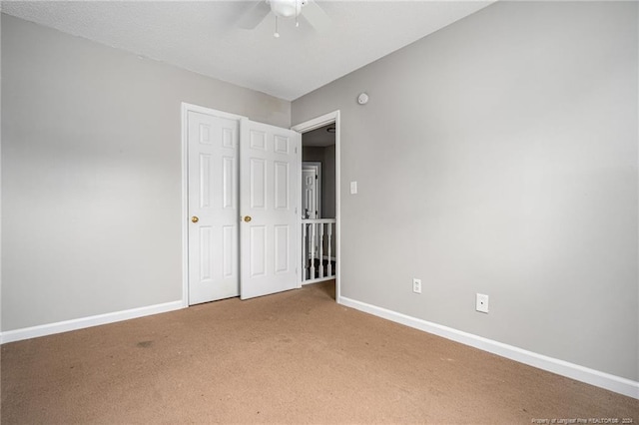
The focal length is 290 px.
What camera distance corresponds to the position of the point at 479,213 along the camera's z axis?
6.71 ft

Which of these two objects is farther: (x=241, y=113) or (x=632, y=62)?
(x=241, y=113)

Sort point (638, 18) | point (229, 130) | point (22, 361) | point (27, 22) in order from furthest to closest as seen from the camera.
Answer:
point (229, 130)
point (27, 22)
point (22, 361)
point (638, 18)

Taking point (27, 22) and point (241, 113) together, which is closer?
point (27, 22)

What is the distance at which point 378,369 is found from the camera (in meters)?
1.76

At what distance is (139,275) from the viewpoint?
2.66 m

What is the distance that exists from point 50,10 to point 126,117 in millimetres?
821

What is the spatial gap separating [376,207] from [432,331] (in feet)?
3.78

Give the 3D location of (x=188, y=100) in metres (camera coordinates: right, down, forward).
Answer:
(-1.35, -1.15, 2.95)

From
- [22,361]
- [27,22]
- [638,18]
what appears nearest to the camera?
[638,18]

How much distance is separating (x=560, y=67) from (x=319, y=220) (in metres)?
2.94

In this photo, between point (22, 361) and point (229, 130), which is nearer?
point (22, 361)

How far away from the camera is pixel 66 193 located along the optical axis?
2336 millimetres

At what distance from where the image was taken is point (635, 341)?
4.88ft

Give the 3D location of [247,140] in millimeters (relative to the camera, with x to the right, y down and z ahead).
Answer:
(-812, -812, 3219)

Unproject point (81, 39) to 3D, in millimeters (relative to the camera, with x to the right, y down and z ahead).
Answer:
(-1993, -1450, 2402)

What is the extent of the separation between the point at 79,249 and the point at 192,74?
196 cm

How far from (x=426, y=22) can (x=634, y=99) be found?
137cm

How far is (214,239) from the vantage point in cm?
312

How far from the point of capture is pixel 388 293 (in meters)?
2.63

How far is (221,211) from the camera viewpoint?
317 centimetres

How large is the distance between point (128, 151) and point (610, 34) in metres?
3.51

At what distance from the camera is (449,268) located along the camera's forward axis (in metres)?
2.21
